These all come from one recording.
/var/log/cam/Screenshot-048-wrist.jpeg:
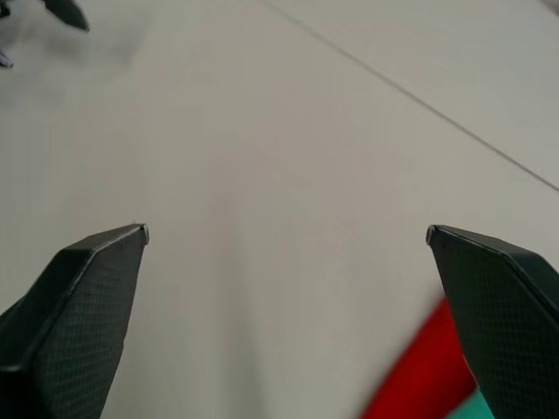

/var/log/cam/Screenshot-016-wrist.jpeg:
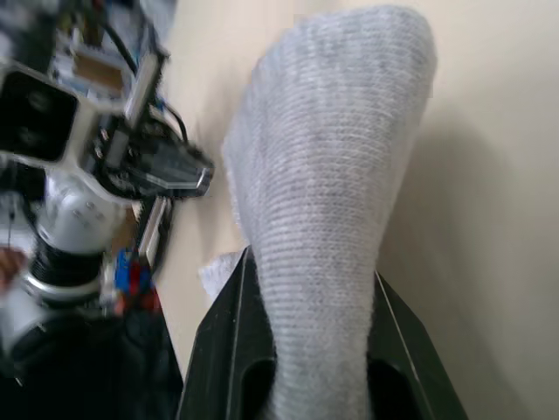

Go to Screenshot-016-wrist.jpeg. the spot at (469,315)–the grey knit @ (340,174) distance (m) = 0.06
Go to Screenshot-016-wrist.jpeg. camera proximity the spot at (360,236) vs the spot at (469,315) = spot at (360,236)
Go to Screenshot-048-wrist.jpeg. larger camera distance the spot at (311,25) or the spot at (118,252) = spot at (311,25)
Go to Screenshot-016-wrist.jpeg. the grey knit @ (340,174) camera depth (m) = 0.06
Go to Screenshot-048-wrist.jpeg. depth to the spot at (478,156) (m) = 0.32
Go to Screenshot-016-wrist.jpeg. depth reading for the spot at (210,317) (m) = 0.06
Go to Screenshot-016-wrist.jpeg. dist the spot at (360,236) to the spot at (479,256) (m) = 0.05
